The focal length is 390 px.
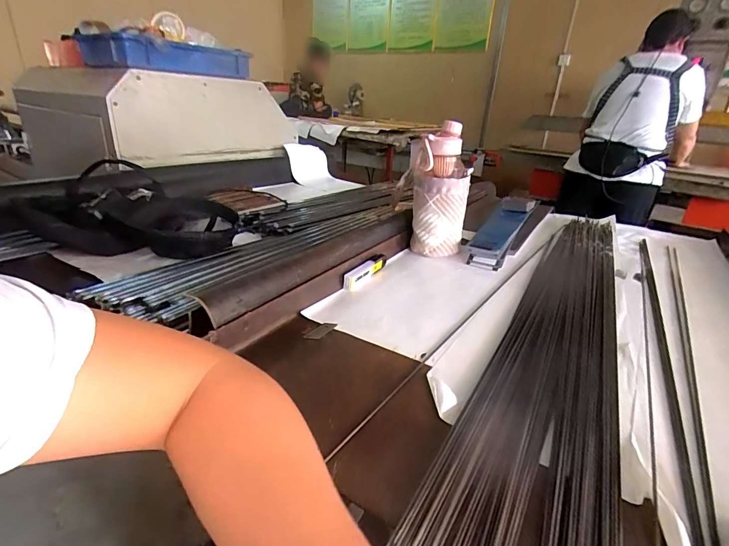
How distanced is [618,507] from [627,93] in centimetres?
181.3

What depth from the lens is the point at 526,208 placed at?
1.042m

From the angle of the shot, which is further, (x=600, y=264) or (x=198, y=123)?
(x=198, y=123)

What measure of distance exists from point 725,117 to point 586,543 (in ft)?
8.417

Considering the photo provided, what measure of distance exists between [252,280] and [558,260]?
60.8cm

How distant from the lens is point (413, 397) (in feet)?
1.358

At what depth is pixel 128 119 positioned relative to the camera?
1113 millimetres

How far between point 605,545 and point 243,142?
1342mm

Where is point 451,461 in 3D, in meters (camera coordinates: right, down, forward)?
(0.075, 0.162, 0.336)

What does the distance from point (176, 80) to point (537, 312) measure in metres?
1.127

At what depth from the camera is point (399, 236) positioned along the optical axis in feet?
2.610

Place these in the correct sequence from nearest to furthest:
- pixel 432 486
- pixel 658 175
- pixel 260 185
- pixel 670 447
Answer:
pixel 432 486 < pixel 670 447 < pixel 260 185 < pixel 658 175

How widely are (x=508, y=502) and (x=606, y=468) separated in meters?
0.107

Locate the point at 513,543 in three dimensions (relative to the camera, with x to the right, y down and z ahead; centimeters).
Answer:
(10.8, 19.5, 28.3)

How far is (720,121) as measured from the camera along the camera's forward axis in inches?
79.05

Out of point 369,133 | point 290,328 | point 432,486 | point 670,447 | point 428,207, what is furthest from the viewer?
point 369,133

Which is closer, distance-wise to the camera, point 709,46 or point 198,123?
point 198,123

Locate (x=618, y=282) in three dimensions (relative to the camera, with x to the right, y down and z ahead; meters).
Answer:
(0.467, 0.018, 0.721)

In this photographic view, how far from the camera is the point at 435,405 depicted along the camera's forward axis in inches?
15.67

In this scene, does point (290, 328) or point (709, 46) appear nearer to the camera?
point (290, 328)

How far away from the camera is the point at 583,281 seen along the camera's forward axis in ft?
2.263

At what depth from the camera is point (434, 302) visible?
1.987 feet

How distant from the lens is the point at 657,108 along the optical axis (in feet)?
5.177
